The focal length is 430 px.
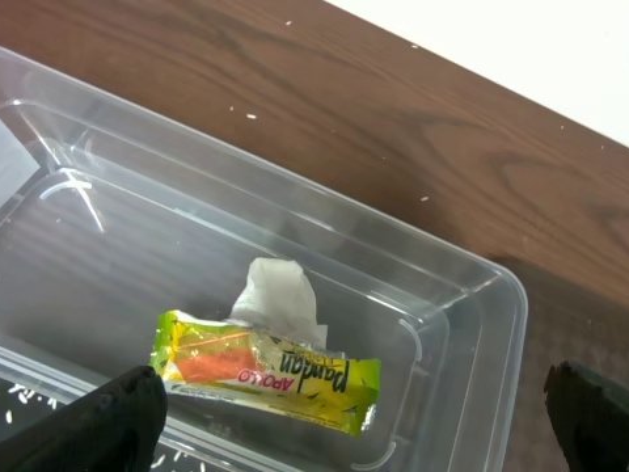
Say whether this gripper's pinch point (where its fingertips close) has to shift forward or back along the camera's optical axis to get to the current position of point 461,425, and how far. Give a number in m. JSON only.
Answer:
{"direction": "forward", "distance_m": 0.116}

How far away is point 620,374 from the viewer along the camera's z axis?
313 mm

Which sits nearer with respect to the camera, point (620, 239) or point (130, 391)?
point (130, 391)

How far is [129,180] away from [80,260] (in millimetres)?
65

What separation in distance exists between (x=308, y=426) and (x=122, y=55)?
34.0 cm

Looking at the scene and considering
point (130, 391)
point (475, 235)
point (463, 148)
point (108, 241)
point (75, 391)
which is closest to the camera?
point (130, 391)

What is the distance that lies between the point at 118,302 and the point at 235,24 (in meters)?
0.281

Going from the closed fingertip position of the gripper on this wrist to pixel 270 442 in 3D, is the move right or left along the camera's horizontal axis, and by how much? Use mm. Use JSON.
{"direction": "left", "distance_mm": 35}

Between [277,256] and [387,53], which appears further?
[387,53]

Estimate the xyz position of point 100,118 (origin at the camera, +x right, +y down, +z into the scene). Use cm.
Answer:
(-12.1, -6.7, 25.3)

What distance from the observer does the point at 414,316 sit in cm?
30.7

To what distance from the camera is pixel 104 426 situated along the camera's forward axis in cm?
7.7

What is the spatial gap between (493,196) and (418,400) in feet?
0.633

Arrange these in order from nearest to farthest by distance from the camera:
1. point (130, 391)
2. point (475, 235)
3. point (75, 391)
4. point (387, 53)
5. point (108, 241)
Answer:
point (130, 391) → point (75, 391) → point (108, 241) → point (475, 235) → point (387, 53)

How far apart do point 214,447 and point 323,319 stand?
104 millimetres

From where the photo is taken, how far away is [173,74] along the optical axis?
0.381 metres

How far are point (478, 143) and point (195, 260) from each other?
0.903ft

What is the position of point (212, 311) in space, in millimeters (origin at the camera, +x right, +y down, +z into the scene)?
(-68, 51, 297)

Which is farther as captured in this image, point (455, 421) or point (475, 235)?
point (475, 235)

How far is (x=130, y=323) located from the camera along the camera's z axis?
287 millimetres

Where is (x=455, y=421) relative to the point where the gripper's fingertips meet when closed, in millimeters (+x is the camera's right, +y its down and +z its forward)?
(68, 66, 128)

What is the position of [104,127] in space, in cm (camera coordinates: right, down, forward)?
(-12.1, -6.3, 25.8)

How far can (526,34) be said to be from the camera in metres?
0.380

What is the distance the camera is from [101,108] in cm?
24.6

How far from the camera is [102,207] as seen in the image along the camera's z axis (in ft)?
1.041

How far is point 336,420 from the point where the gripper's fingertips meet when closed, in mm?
165

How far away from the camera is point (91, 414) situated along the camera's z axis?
7.4 centimetres
